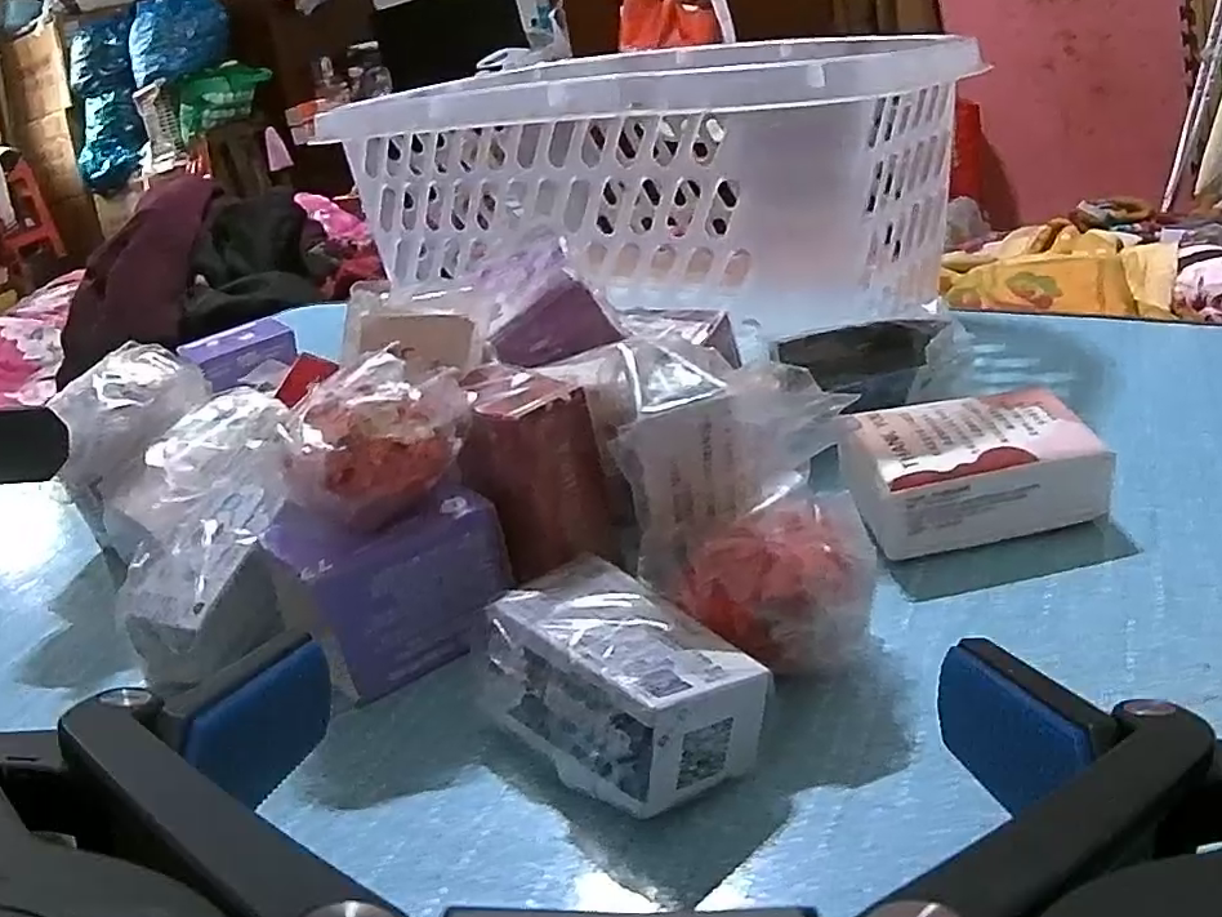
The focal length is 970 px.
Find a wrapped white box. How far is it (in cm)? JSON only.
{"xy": [625, 700], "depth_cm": 18.0}
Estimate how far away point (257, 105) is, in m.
3.098
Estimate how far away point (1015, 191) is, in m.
2.615
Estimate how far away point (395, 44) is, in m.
3.135
